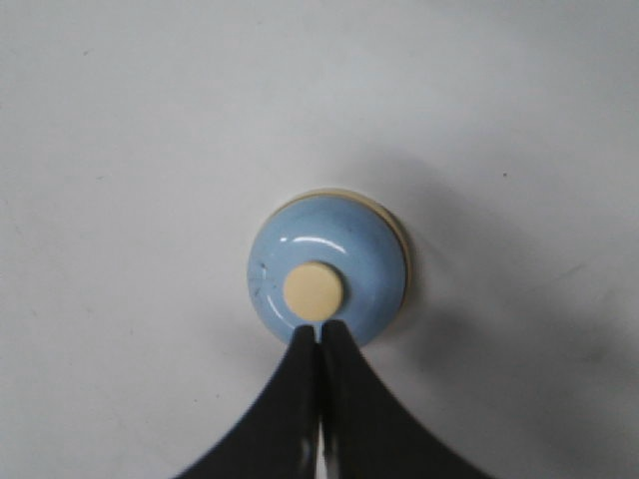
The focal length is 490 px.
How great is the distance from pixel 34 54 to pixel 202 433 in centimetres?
18.0

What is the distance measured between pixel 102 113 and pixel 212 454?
182mm

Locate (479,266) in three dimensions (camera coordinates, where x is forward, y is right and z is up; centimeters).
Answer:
(19.6, 6.5, -1.5)

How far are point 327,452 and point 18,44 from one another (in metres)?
0.21

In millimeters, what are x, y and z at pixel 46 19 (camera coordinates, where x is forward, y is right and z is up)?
(212, -115, 89)

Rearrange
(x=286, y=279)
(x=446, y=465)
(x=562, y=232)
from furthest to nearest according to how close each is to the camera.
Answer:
(x=562, y=232)
(x=286, y=279)
(x=446, y=465)

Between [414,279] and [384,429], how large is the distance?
131mm

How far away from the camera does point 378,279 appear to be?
0.558ft

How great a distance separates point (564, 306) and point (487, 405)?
0.05m

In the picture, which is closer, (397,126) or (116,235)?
(397,126)

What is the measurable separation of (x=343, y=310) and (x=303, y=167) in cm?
6.5

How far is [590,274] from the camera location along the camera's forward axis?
0.19 m

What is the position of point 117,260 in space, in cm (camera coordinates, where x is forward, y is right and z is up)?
(21.6, -8.7, -1.4)

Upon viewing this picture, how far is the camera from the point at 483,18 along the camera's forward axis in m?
0.19

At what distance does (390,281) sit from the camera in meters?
0.17

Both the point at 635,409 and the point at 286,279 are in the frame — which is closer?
the point at 286,279

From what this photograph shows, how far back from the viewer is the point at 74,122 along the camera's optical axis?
0.21 m

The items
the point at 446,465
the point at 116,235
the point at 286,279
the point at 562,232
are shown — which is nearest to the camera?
the point at 446,465

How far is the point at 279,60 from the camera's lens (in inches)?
7.85

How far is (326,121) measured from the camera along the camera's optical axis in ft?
0.65

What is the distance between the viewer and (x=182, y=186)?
209 mm

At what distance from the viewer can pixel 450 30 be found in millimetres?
189

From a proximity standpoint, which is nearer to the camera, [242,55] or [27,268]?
[242,55]
